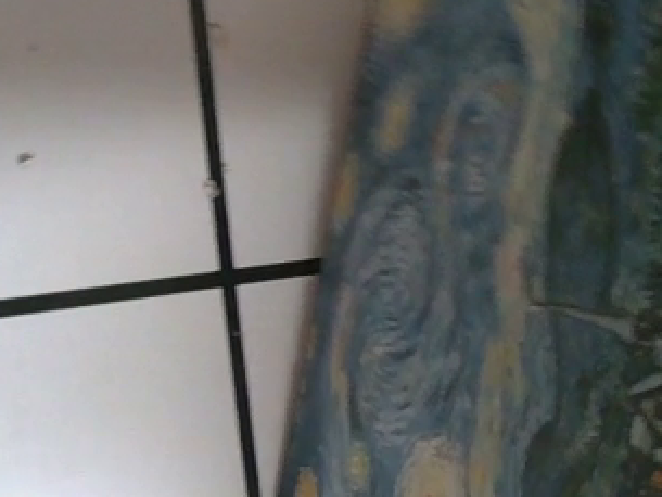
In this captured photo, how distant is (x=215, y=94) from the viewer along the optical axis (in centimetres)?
20.1

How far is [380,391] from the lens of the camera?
16.4 centimetres

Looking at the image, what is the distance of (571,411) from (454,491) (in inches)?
1.26

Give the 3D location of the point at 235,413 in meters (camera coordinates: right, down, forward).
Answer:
(-0.023, 0.040, 0.204)

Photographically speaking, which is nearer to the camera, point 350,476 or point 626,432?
point 626,432

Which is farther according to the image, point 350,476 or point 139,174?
point 139,174

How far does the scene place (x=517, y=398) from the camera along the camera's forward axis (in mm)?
123

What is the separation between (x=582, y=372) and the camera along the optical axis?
0.11 meters

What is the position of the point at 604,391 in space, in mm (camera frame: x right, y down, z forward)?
(34, 18, 105)

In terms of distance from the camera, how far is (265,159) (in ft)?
0.68

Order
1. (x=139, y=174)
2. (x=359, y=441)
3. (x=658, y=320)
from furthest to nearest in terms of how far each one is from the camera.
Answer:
(x=139, y=174) → (x=359, y=441) → (x=658, y=320)

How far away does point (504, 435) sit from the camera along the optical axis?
124 millimetres

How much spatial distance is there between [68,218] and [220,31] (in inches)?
2.16

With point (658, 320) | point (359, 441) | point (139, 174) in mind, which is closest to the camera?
point (658, 320)

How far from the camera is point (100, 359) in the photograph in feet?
0.63

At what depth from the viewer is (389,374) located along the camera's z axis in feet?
0.53

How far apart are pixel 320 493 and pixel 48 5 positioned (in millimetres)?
119

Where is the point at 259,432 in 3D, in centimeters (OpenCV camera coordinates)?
(-1.7, 4.5, 20.7)

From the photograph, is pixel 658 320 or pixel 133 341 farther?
pixel 133 341

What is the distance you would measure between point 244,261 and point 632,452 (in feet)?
0.40

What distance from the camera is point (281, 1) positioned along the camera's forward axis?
20.7cm

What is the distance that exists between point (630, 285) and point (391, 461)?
0.222 feet

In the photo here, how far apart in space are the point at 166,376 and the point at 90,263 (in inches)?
1.22
